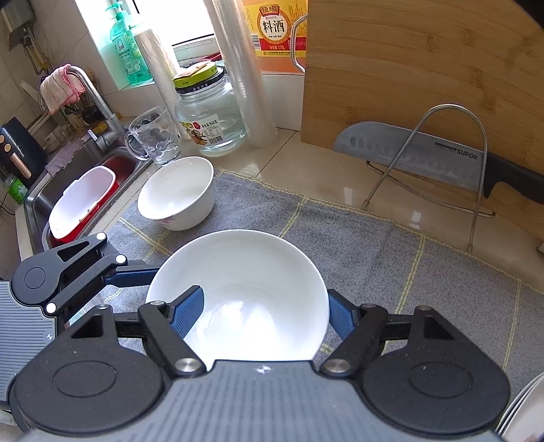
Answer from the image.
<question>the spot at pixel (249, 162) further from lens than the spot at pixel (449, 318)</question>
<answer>Yes</answer>
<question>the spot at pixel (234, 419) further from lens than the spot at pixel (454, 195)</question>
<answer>No</answer>
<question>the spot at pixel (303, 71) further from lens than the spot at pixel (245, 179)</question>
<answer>No</answer>
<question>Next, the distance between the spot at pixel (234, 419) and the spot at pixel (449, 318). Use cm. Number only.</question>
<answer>24.9</answer>
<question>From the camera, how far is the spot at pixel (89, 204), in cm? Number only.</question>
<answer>55.8</answer>
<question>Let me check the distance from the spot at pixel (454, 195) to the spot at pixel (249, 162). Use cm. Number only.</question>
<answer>31.4</answer>
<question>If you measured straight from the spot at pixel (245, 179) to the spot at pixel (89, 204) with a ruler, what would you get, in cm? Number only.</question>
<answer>48.0</answer>
